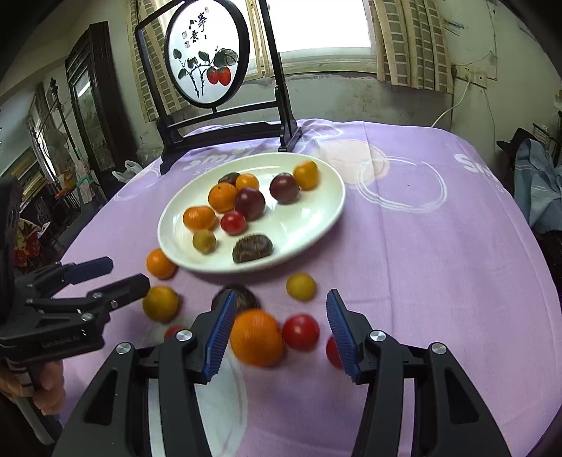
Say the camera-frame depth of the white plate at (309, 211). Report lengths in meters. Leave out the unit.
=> 0.27
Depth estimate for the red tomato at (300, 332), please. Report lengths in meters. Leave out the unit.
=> 0.15
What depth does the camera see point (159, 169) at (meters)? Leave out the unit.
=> 0.52
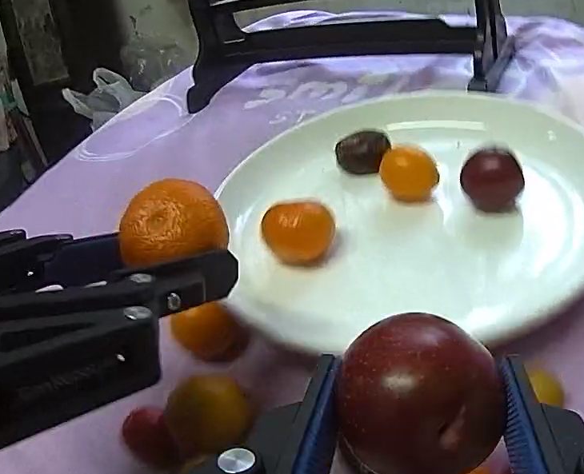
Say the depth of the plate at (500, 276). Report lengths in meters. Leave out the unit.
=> 0.24
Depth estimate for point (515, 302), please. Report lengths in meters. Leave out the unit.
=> 0.22
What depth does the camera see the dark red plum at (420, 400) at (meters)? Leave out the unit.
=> 0.09
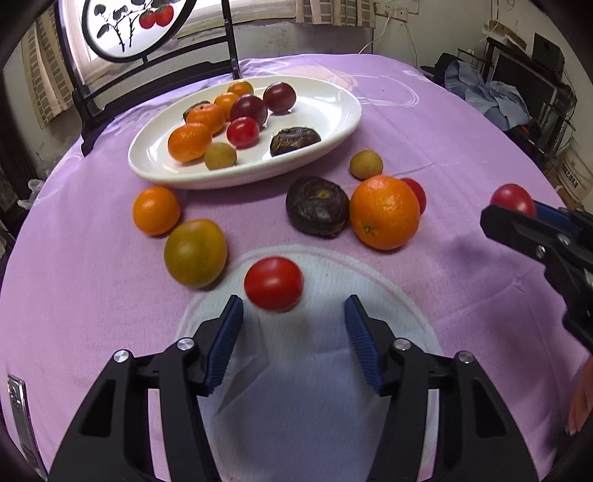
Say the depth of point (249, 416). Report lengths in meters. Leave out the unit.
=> 0.09
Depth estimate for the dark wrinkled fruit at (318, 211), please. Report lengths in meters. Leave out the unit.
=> 0.14
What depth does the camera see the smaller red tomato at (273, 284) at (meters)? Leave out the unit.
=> 0.11
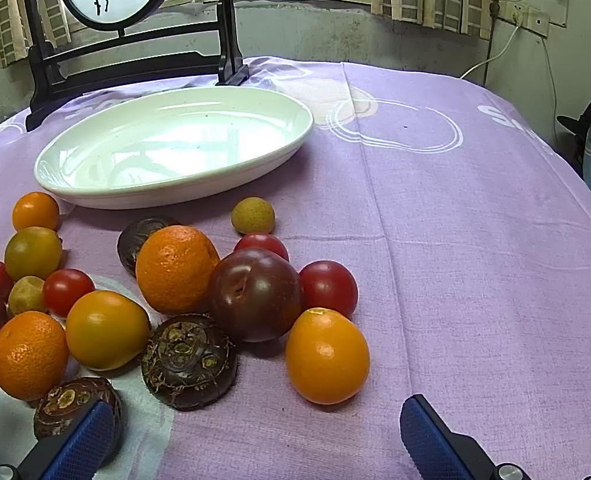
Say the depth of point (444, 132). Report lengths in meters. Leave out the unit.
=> 0.35
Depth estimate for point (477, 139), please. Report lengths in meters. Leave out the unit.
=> 0.35
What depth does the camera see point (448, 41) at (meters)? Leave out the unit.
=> 0.91
